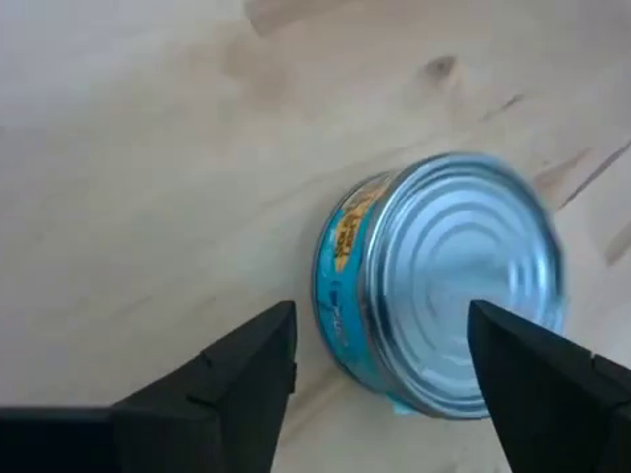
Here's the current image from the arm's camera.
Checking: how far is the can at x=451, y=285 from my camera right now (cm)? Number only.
12.5
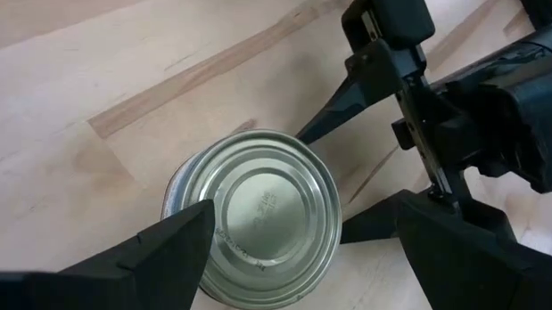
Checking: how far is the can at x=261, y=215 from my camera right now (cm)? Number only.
12.3
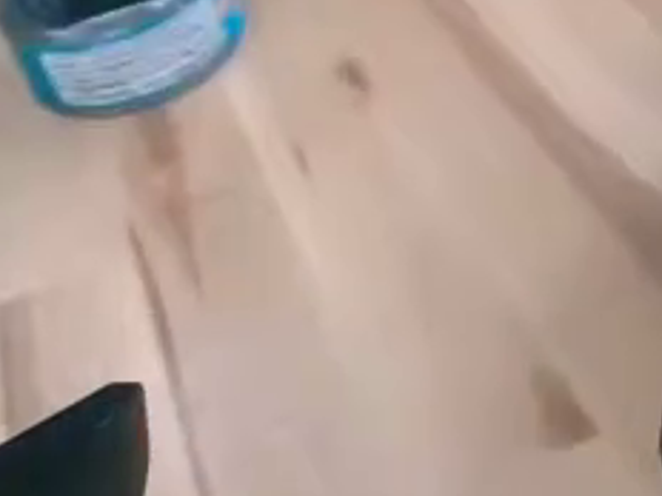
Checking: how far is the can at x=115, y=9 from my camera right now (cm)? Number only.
31.0
